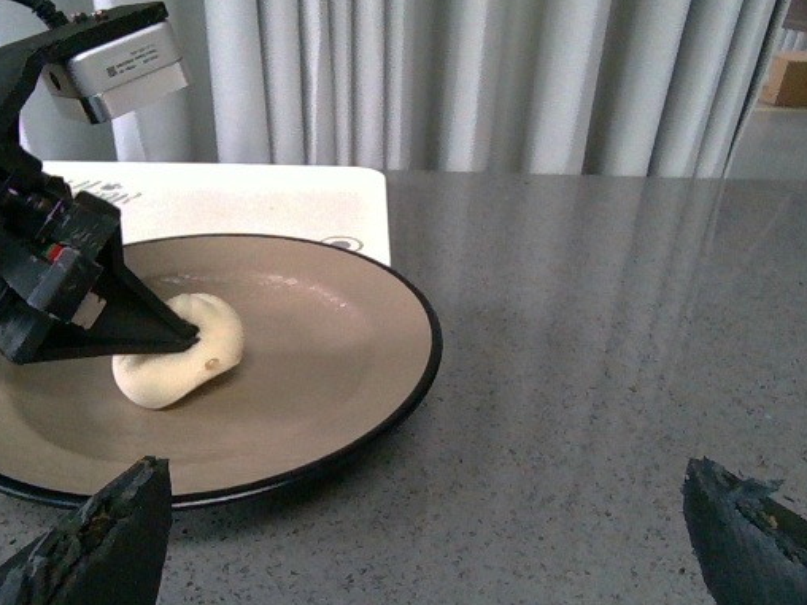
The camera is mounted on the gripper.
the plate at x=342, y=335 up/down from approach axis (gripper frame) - down: 96 millimeters
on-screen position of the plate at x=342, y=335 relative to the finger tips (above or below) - above
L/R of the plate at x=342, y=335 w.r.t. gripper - left
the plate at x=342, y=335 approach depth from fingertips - 209 millimeters
